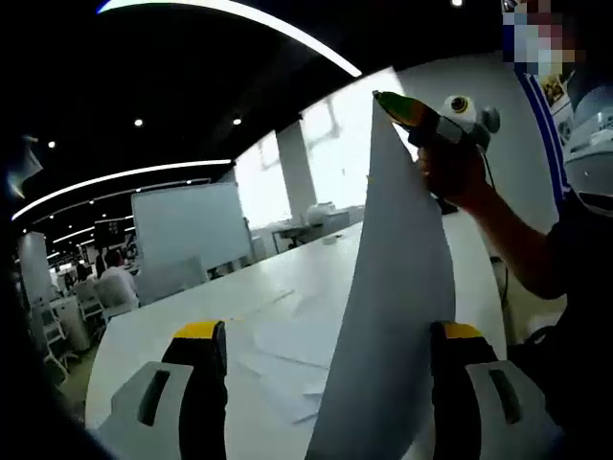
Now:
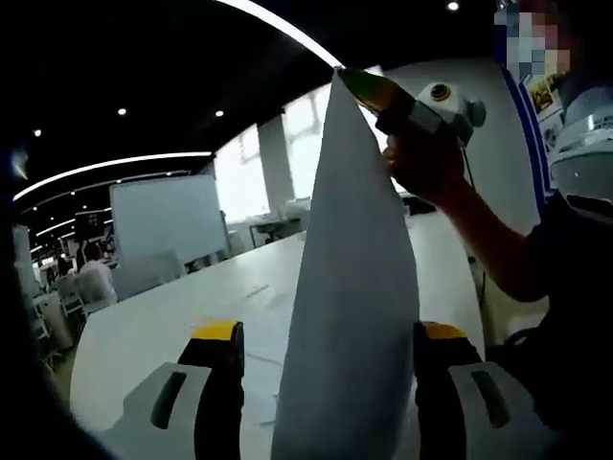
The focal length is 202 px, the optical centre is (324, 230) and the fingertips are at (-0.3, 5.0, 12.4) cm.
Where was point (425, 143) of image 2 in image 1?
[451, 152]
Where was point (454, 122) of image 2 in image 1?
[473, 131]
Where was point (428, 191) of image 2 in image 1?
[453, 194]
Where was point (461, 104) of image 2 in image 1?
[478, 114]
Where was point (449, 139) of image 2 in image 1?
[470, 147]
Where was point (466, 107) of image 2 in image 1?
[483, 116]
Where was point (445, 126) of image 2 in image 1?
[466, 137]
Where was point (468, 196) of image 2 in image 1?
[490, 197]
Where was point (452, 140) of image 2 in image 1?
[473, 147]
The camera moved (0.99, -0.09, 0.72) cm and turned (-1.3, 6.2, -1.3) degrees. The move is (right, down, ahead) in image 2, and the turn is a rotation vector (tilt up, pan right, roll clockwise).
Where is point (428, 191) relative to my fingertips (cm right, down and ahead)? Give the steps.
Match in image 1: (453, 194)
Lens distortion: too large to triangulate
Estimated depth ≈ 22.9 cm
Right of the camera ≈ 13.2 cm
Down from the camera ≈ -5.0 cm
From the fingertips = (right, down, depth) - fingertips = (13.2, -5.0, 22.9) - (-0.3, 5.0, 12.4) = (13.5, -10.0, 10.5) cm
If I closed now, would that point be between the fingertips? no
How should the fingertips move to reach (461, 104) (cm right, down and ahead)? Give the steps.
Match in image 1: (478, 114)
Lens distortion: too large to triangulate
Estimated depth ≈ 15.4 cm
Right of the camera ≈ 15.4 cm
Down from the camera ≈ -14.2 cm
From the fingertips = (right, down, depth) - fingertips = (15.4, -14.2, 15.4) - (-0.3, 5.0, 12.4) = (15.7, -19.2, 3.0) cm
If I closed now, would that point be between the fingertips? no
